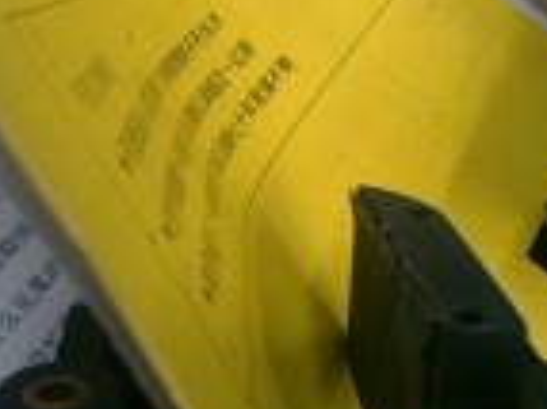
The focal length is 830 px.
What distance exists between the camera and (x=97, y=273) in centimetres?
7.7

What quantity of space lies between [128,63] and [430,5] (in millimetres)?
87

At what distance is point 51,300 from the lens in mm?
128

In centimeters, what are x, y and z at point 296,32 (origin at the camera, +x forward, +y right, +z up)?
(14.7, 0.4, 3.0)

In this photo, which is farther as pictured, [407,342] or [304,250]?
[304,250]

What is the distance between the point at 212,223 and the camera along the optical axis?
0.098 m

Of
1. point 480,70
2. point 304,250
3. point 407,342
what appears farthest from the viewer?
point 480,70

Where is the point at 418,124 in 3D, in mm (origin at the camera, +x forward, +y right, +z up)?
(154, 26, 15)

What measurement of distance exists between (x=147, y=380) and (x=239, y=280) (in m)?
0.022

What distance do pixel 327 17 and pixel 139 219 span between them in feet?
0.253

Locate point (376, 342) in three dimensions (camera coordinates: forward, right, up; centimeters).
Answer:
(8.8, 1.0, -1.4)

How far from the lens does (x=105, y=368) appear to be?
0.082m

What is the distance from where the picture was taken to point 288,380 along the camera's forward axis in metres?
0.094

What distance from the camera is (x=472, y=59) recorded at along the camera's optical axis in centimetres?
17.0

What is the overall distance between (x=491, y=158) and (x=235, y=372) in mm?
88

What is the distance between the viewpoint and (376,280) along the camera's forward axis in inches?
3.45

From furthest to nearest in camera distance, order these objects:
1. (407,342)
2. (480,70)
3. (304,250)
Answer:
1. (480,70)
2. (304,250)
3. (407,342)

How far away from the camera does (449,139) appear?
0.157m

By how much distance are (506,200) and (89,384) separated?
4.06 inches

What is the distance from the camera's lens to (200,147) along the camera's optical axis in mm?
102

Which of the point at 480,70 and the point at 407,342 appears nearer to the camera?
the point at 407,342
